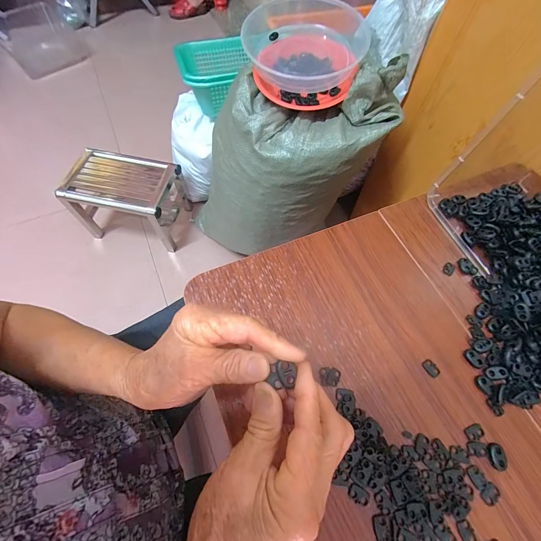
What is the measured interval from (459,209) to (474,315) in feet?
0.497

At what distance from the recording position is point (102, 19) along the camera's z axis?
1.659m

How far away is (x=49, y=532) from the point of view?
190mm

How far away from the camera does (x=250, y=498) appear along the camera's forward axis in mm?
159

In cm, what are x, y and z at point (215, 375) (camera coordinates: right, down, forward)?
(-3.8, 7.3, 19.6)

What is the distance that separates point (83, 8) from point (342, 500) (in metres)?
2.410

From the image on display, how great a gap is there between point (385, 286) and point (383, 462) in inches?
7.43

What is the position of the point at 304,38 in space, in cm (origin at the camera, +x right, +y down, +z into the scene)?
(6.7, -46.0, 55.4)

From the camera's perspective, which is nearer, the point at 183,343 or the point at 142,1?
the point at 183,343

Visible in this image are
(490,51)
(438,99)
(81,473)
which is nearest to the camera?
(81,473)

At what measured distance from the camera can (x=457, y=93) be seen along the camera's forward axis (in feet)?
1.783

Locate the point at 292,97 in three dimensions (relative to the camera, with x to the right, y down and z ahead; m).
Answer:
(0.042, -0.331, 0.537)

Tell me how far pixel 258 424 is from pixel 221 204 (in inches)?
24.71

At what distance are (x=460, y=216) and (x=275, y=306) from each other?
288mm

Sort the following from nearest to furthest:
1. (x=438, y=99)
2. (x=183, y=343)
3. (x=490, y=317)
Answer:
(x=183, y=343)
(x=490, y=317)
(x=438, y=99)

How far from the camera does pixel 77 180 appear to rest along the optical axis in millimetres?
833

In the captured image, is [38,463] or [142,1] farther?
[142,1]

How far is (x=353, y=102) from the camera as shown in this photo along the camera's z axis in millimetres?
505

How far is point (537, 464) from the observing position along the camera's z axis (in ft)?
0.879

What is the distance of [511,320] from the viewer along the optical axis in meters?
0.313

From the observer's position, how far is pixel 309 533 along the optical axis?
14.9 centimetres

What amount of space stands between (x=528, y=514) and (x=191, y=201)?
1.040 meters
